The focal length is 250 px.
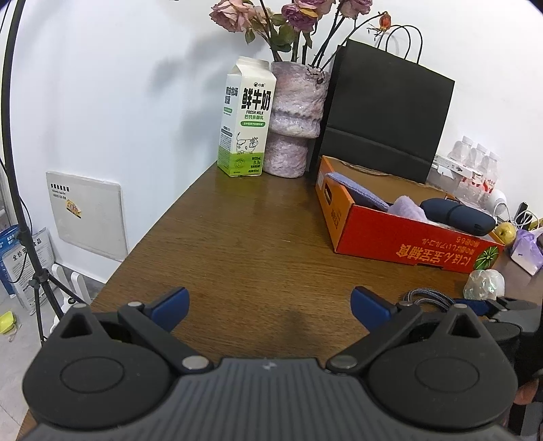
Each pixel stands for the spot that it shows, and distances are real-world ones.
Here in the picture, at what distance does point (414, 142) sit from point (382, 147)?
0.076 metres

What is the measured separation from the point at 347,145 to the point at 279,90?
0.176 meters

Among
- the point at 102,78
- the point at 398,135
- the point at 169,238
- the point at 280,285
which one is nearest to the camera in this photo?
the point at 280,285

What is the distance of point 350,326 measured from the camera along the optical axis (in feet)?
0.710

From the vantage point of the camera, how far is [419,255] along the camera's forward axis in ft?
1.016

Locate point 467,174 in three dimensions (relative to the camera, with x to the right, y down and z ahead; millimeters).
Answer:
(447, -117, 434)

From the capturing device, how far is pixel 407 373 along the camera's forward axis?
4.9cm

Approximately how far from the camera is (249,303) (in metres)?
0.223

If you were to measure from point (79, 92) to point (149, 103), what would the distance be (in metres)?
0.298

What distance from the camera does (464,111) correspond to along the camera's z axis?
1.583 ft

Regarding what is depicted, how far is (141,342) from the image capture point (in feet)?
0.231

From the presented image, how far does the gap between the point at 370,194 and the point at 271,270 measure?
0.165 metres

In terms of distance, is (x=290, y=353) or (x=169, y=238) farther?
(x=169, y=238)

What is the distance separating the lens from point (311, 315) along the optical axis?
223 millimetres

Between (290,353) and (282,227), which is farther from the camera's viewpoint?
(282,227)

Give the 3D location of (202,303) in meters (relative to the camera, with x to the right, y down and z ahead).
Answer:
(-0.060, 0.069, 0.212)

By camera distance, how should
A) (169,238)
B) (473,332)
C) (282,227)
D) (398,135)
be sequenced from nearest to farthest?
(473,332)
(169,238)
(282,227)
(398,135)

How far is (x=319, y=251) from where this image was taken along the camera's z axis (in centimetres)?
31.5

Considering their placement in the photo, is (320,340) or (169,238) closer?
(320,340)

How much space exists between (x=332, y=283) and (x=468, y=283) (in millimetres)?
213

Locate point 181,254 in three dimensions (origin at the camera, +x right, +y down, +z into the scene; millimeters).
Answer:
(-96, 31, 262)

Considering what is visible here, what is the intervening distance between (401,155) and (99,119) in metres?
0.835

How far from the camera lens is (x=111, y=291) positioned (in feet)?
0.643
